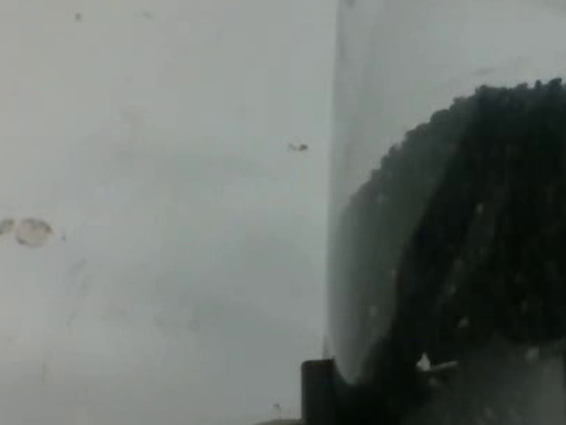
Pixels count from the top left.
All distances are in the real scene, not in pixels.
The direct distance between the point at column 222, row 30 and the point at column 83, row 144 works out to 8.8 centimetres.
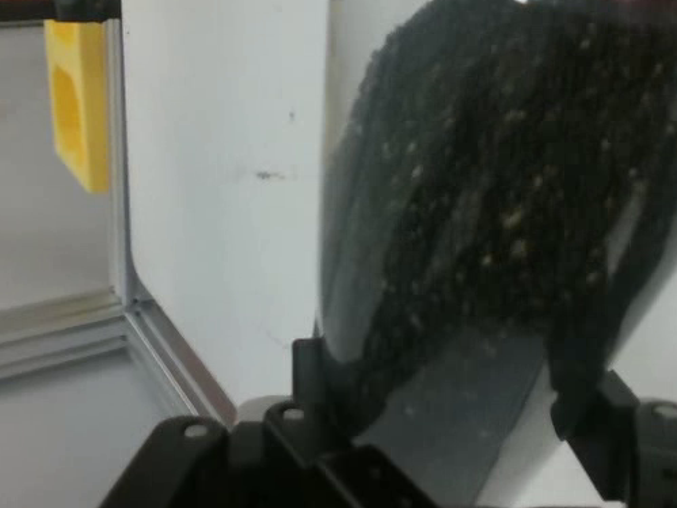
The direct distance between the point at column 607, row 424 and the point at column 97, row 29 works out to 80.9 centimetres.
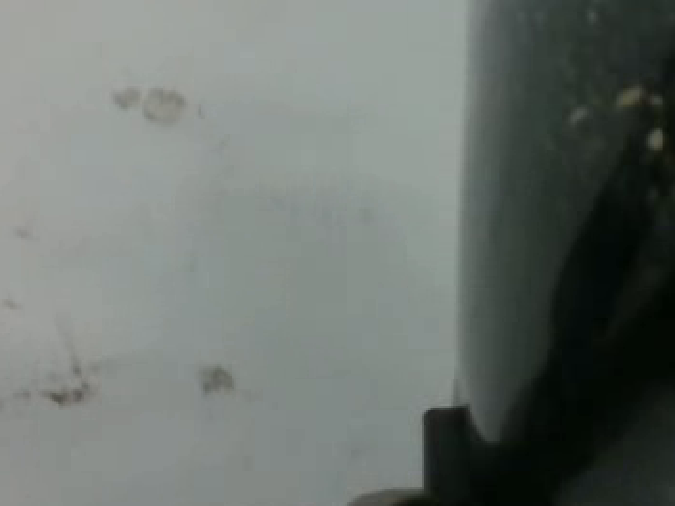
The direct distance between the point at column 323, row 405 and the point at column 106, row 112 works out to 11.7 centimetres.
